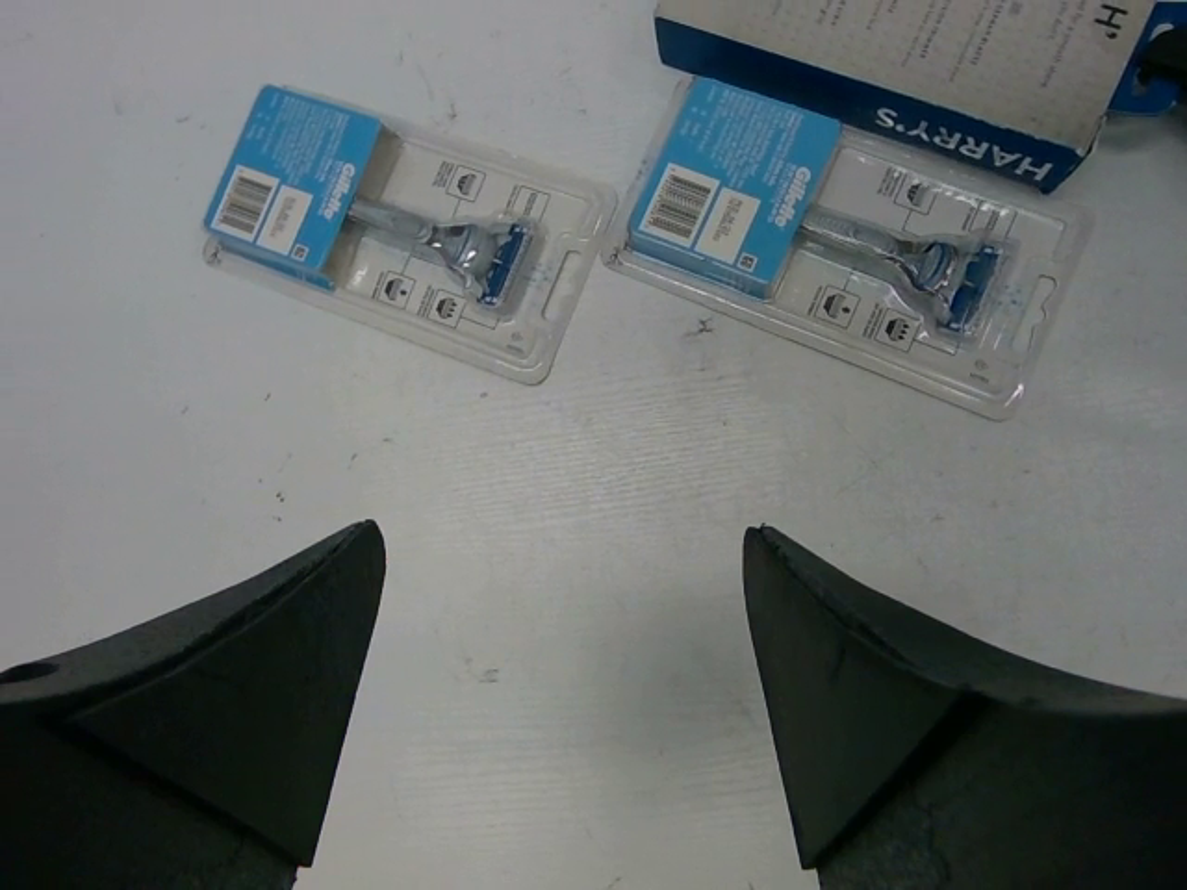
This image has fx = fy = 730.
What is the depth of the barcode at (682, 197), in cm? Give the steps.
Actual size: about 3.1 cm
Edges: (665, 237), (693, 173)
Size in pixels = sqrt((693 - 665)^2 + (237 - 173)^2) = 70 px
Distance from the camera = focal length * actual size / size in pixels = 730 * 3.1 / 70 = 32.3 cm
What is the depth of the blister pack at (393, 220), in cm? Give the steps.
Actual size: about 18.4 cm
Edges: (231, 160), (580, 291)
Size in pixels = sqrt((580 - 231)^2 + (291 - 160)^2) = 373 px
Distance from the camera = focal length * actual size / size in pixels = 730 * 18.4 / 373 = 36.0 cm
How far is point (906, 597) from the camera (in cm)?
31.2
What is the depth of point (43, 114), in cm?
39.8
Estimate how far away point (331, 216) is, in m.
0.344
